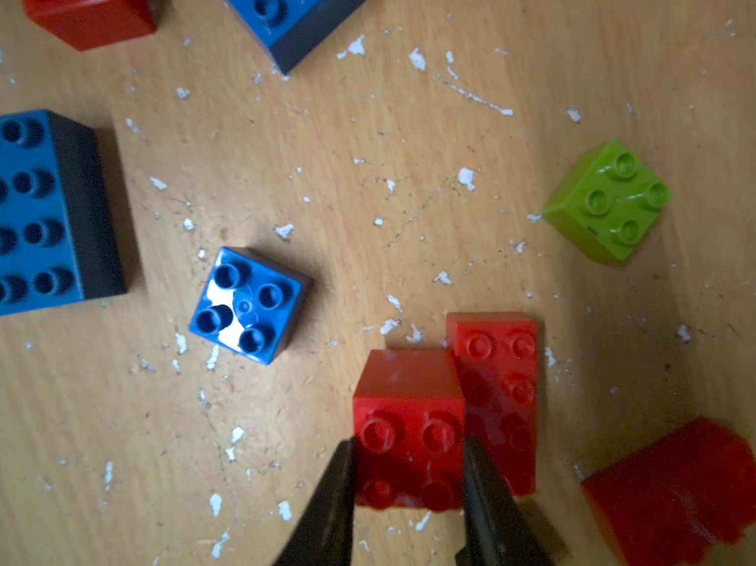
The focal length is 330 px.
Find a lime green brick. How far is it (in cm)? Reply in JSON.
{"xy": [603, 207], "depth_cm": 11.8}
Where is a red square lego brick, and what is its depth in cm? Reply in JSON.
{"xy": [407, 397], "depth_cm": 8.8}
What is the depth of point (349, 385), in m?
0.14
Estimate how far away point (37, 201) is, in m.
0.11
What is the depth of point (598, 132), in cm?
13.9
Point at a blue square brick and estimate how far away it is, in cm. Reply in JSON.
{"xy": [253, 293], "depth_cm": 11.6}
